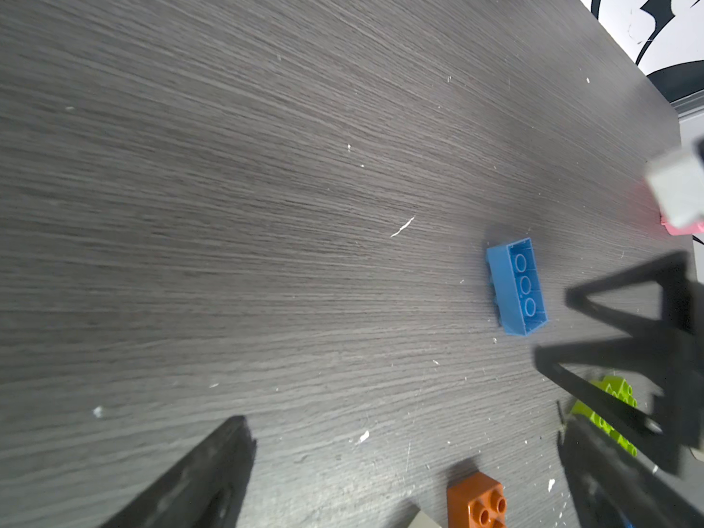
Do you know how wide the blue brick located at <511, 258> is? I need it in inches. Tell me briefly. The real width of the blue brick located at <511, 258> is roughly 1.3 in.
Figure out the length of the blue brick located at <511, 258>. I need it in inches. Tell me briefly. The maximum extent of the blue brick located at <511, 258> is roughly 2.5 in.
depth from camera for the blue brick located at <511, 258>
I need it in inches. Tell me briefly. The blue brick located at <511, 258> appears at a camera distance of 9.2 in.
